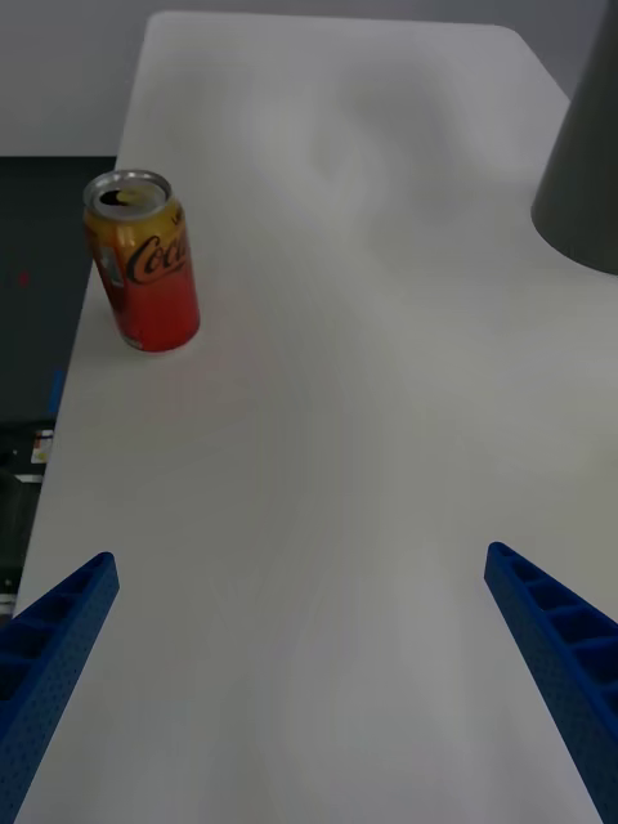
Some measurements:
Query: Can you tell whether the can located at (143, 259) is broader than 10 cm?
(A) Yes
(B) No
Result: B
